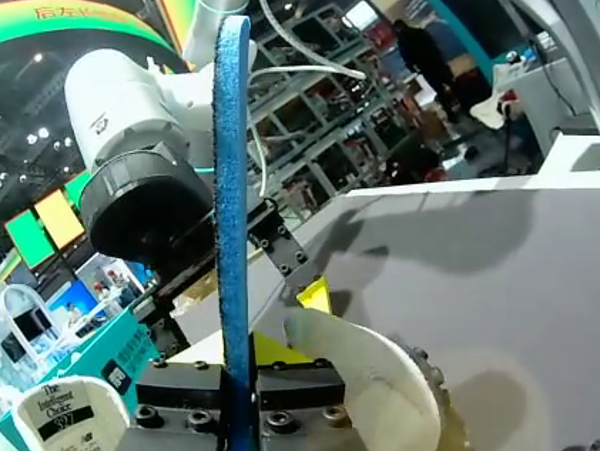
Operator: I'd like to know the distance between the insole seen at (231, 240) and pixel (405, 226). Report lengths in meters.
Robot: It's about 0.408 m.
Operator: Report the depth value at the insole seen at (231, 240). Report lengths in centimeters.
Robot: Roughly 7.7 cm from the viewpoint.
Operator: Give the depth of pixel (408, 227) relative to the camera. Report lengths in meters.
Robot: 0.429 m from the camera.
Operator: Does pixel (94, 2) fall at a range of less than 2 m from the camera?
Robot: no
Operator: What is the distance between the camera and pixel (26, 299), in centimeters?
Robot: 347.7 cm from the camera.
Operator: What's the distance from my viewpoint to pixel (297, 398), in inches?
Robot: Approximately 2.9 in.
